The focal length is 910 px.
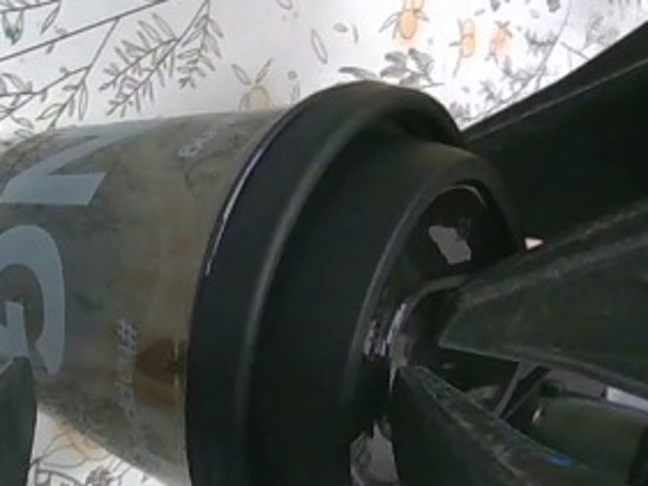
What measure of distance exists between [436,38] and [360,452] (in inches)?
9.91

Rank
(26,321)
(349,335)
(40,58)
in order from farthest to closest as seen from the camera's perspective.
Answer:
1. (40,58)
2. (26,321)
3. (349,335)

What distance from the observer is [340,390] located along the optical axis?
133 mm

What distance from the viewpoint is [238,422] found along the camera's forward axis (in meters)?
0.135

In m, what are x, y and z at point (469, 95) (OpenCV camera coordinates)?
(0.060, -0.062, 0.393)

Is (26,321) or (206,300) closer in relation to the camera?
(206,300)

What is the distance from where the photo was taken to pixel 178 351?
13.8 cm

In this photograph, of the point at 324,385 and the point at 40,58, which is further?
the point at 40,58

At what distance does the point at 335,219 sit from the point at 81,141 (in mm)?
72

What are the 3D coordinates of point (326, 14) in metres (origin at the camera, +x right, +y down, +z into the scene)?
(0.000, -0.076, 0.306)

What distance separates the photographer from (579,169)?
0.203 m

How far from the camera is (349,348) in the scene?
132 millimetres

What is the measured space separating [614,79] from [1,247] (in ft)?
0.421

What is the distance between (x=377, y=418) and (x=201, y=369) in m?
0.031

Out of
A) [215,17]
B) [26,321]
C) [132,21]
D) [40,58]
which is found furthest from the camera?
[215,17]

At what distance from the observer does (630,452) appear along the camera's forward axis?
435 millimetres

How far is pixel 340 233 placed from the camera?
0.139 meters

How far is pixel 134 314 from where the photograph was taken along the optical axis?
5.74 inches

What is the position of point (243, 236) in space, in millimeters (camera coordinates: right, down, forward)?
(-12, -1, 136)

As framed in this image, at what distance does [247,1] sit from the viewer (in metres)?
0.273

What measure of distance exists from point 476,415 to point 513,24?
0.325 m

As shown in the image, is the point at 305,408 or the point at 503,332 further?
the point at 503,332
